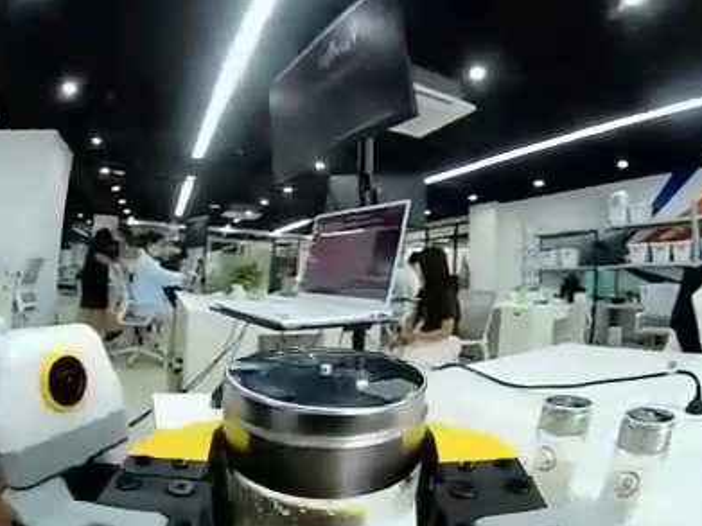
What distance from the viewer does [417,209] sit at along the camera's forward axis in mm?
2107

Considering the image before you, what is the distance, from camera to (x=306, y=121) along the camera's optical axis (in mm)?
945

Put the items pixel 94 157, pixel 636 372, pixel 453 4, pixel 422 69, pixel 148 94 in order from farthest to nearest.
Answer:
pixel 94 157 → pixel 148 94 → pixel 422 69 → pixel 453 4 → pixel 636 372

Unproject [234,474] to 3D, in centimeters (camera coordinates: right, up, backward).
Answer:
(-3.0, -5.7, -8.6)

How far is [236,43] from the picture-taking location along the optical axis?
2.210 m

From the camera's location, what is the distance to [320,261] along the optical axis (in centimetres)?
98.1

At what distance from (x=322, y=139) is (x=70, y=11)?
9.539 ft

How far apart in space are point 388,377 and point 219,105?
3.609 metres

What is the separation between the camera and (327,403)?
82 millimetres

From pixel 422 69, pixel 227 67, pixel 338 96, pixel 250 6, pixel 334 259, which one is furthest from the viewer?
pixel 422 69

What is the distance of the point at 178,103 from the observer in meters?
3.621

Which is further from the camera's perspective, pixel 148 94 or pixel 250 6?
pixel 148 94

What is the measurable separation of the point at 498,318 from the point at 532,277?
234.5 cm

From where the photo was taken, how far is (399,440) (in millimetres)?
85

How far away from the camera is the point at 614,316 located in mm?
4228

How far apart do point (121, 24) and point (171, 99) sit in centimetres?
131.4

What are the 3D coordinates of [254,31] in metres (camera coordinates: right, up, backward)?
(-0.608, 1.514, -2.082)

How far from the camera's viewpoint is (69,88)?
294.9 cm

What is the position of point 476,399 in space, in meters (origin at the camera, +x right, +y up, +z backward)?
(0.201, -0.215, -0.550)

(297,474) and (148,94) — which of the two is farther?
(148,94)

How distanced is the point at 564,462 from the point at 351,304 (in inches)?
24.99

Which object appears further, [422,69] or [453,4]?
[422,69]

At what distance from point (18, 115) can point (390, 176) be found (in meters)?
4.813
